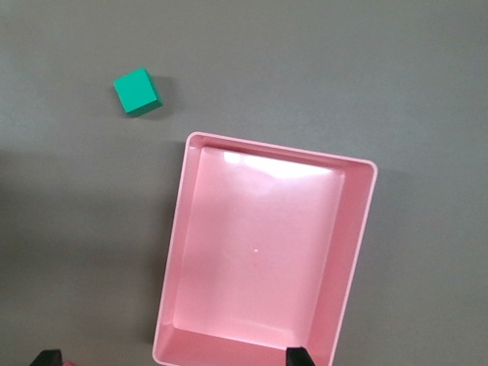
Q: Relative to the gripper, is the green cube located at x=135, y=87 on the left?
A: Yes
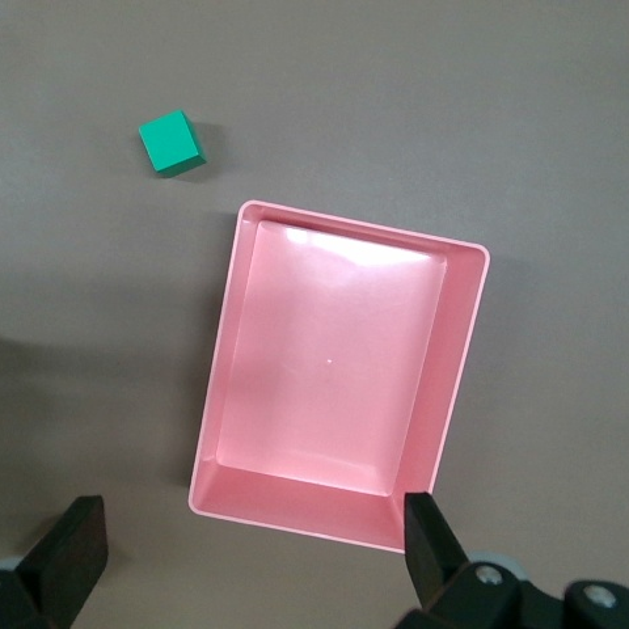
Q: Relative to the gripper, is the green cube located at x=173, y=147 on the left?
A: Yes
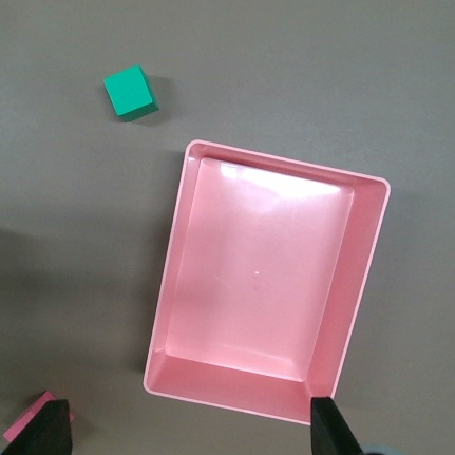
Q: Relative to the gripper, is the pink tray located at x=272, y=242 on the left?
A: No
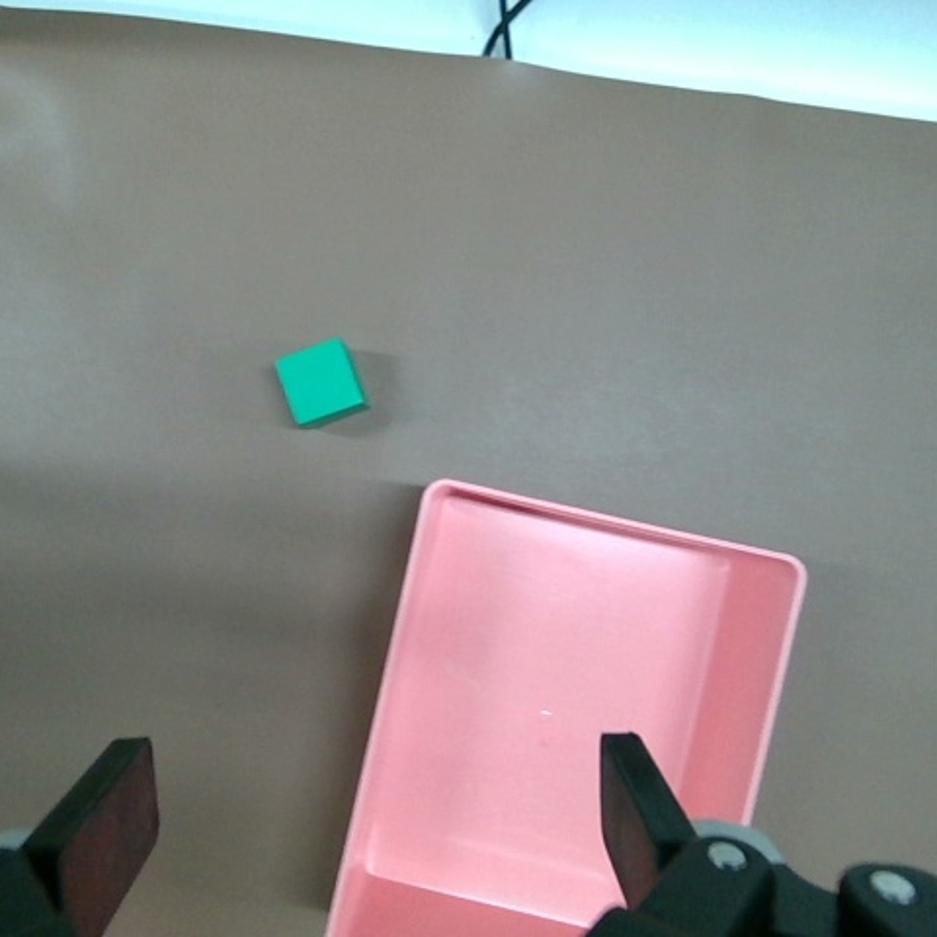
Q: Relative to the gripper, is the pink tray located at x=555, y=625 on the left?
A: No
